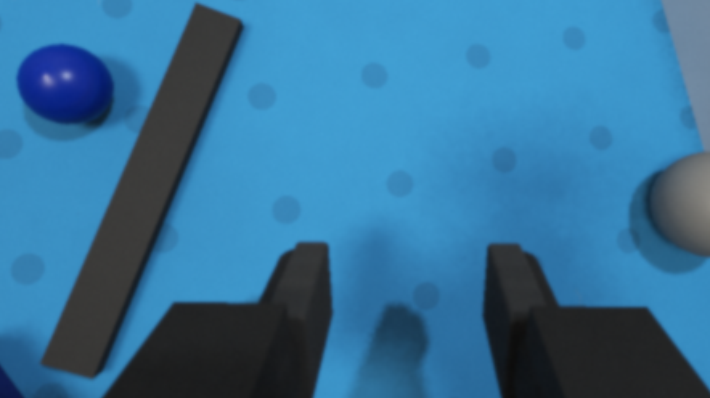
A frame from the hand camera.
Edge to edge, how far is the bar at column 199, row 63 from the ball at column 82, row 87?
1.3 centimetres
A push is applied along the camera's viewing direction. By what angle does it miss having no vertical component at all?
86°
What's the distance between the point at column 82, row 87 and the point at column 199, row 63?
3.9 centimetres
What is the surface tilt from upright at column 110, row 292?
90°
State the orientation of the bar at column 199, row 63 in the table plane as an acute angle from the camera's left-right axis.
71°
